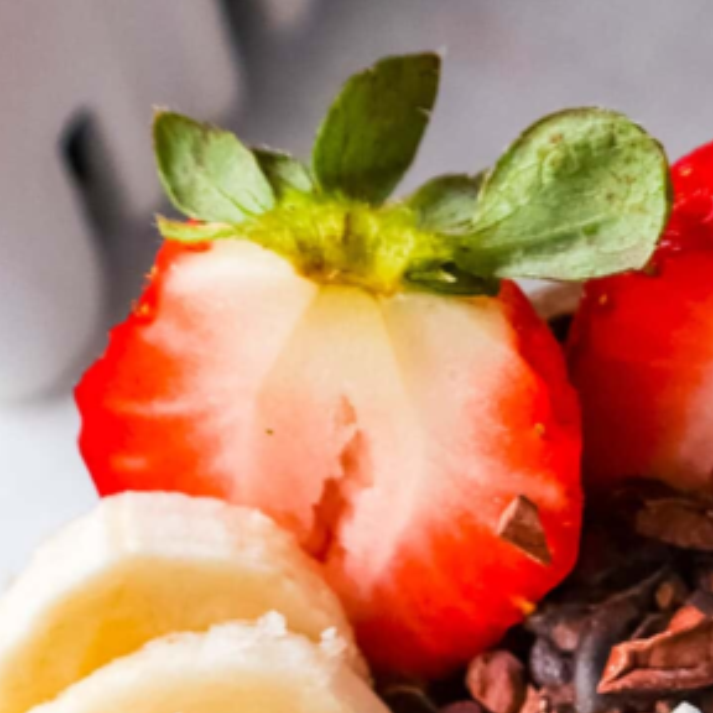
Edge to edge, how wide is the strawberry slice near (x=377, y=352)? [cm] Reply in plain English.
The width across the strawberry slice near (x=377, y=352) works out to 3.3cm.

